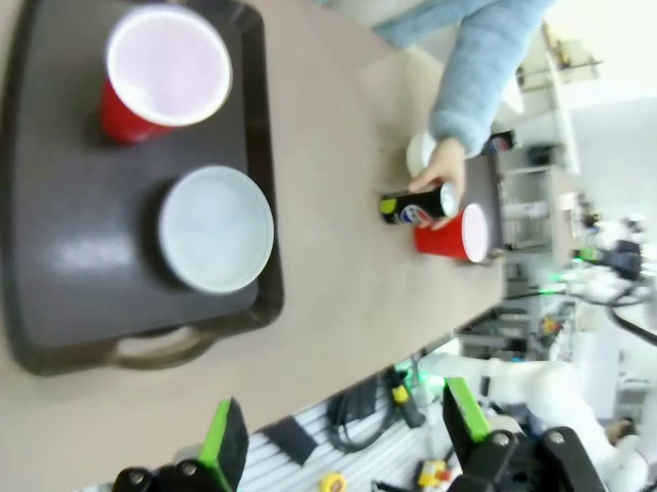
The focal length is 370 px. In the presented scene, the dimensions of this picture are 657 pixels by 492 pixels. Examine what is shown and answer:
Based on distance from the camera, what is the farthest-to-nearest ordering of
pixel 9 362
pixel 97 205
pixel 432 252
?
pixel 432 252 > pixel 97 205 > pixel 9 362

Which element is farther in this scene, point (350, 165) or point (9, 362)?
point (350, 165)

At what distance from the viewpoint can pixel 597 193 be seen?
2.916 meters

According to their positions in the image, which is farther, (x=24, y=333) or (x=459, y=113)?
(x=459, y=113)

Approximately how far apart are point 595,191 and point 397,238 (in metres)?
3.512

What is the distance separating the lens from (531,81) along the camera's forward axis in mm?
2984

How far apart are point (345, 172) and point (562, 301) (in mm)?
2265

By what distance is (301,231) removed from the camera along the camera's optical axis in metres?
0.474

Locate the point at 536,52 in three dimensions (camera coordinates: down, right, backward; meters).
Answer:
(-1.972, 2.112, -2.827)

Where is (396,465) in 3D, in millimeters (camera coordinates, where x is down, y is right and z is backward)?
(589, 212, -905)

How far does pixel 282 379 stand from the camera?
45.8cm

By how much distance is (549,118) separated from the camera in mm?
3028

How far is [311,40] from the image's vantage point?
0.486 m

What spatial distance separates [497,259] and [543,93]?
3023 mm

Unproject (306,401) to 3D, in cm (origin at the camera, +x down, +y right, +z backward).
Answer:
(20.1, -1.9, -48.1)

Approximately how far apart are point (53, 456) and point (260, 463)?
17.36 inches

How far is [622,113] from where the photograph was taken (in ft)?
8.022

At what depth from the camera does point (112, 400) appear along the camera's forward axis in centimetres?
29.7

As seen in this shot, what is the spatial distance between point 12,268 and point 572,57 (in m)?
4.064

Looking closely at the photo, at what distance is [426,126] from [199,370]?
0.607m

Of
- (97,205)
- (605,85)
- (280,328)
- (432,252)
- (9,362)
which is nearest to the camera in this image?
(9,362)

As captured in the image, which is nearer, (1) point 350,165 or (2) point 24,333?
(2) point 24,333

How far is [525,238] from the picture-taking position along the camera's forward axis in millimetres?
2932
